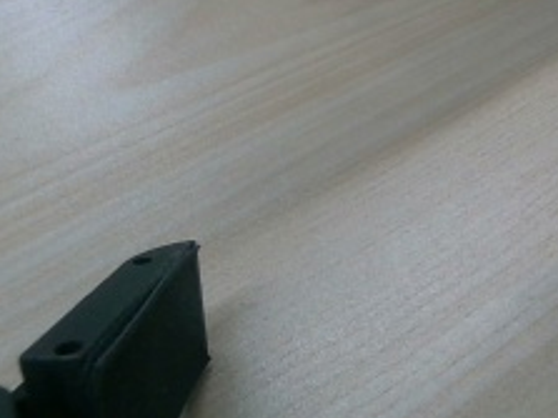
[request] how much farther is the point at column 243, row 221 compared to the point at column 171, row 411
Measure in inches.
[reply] 1.7 in
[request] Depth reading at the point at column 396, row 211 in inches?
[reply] 4.7 in
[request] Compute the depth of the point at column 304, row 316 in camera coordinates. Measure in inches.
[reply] 4.3 in
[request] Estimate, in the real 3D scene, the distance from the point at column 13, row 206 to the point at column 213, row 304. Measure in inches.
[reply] 2.1 in
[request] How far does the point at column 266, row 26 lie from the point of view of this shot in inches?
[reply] 6.1 in
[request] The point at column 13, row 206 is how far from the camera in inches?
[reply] 5.2 in
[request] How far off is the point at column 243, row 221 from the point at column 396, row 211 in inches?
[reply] 1.3 in
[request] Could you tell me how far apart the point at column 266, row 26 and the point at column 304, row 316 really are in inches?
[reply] 3.4 in
